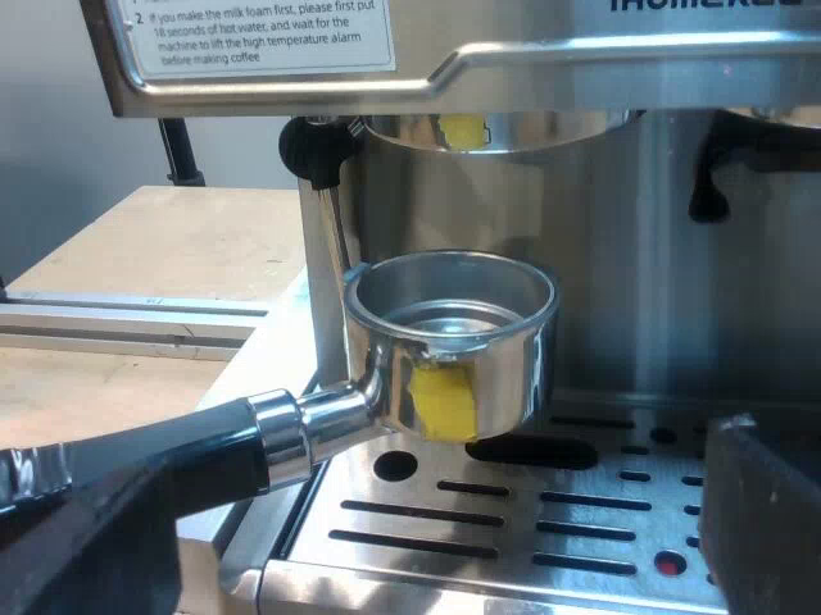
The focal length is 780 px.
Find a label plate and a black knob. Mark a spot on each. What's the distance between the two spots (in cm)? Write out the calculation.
Label plate: at (257, 39), depth ≈ 19.6 cm
Black knob: at (316, 147), depth ≈ 31.8 cm
Gap in the image plane ≈ 0.2 cm
Depth gap = 31.8 − 19.6 = 12.2 cm
Total distance = √(gap in the image plane² + depth gap²) = √(0.2² + 12.2²) = 12.2 cm
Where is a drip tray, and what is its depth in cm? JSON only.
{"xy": [513, 525], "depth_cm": 30.0}
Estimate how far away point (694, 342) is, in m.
0.338
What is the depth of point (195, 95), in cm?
20.7
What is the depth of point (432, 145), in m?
0.223
